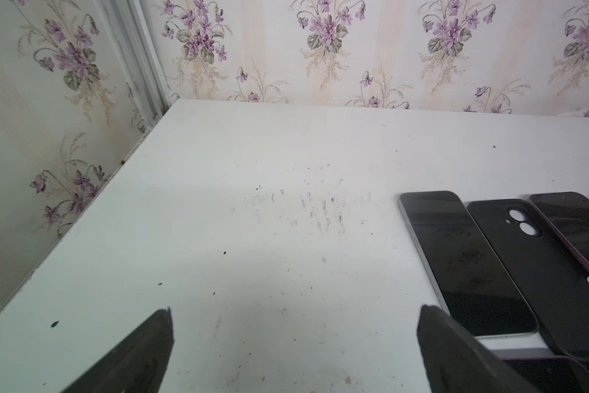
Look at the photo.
If the end effector travels 7 inches straight along where it's pointed, does it stop short of the bare dark phone near (478, 294)?
No.

Shift needed to aim at the black case near (585, 331), excluding any forward motion? No need to be exact. Reply in plain English.
For a straight-on approach to the black case near (585, 331), shift the end effector 9 inches to the right and 4 inches down.

Robot, is the purple phone near (588, 235) under 30 inches from your finger tips?
Yes.

Robot self-check: advance 1 inch in gripper direction; still short of the black case near (585, 331)?
Yes.

